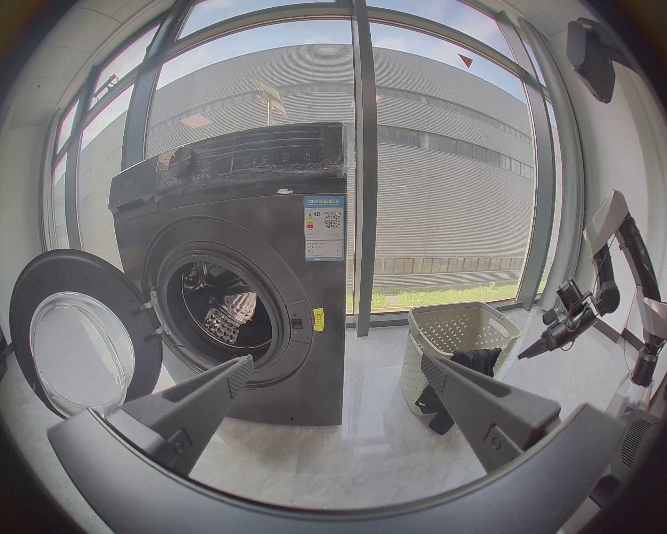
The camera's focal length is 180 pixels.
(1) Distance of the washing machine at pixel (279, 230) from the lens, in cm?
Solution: 29.8
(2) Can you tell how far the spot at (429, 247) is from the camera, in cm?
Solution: 100.2
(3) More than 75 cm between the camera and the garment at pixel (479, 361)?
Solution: no
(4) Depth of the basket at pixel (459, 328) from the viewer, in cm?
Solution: 66.1
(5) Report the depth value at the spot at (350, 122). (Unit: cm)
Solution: 77.5
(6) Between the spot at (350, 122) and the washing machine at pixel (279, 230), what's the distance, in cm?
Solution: 84.7
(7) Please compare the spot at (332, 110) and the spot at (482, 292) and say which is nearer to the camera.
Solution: spot at (332, 110)
